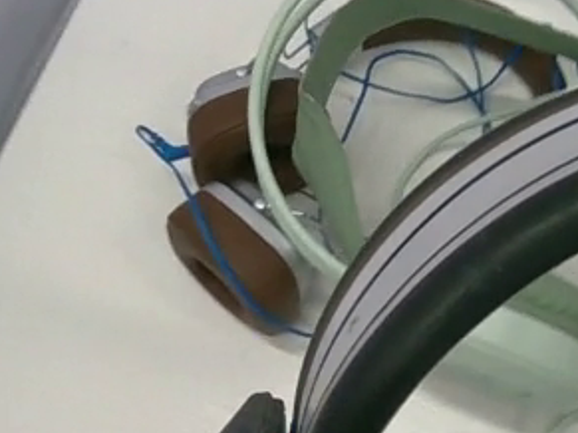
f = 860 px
Point [46, 261] appears at a camera distance of 50 centimetres.
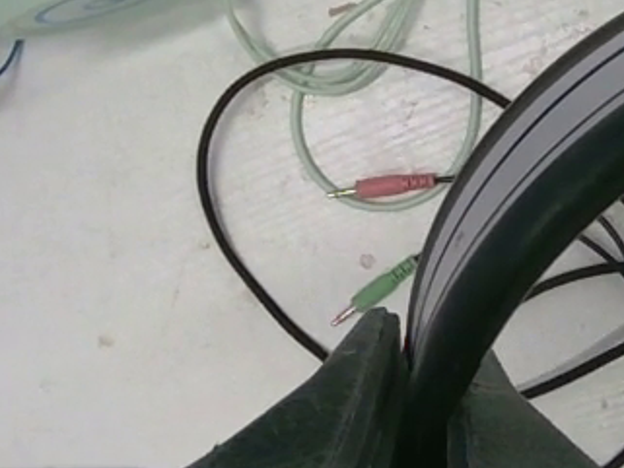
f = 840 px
Point [558, 202] appears at a camera distance of 9 centimetres.
